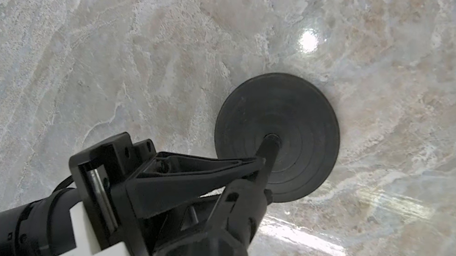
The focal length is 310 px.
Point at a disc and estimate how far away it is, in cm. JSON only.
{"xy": [275, 104], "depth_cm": 28.3}
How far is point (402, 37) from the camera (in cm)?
25.5
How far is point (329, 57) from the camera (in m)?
0.273
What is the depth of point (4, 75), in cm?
37.7
